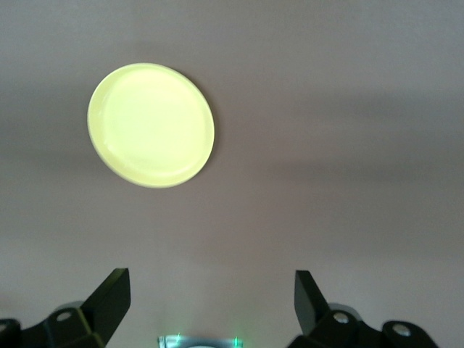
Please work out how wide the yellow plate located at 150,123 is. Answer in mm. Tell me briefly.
To fit around the yellow plate located at 150,123, the fingers should spread 189mm.
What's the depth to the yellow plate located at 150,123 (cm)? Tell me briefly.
Relative to the camera, the yellow plate located at 150,123 sits at a depth of 42.5cm.
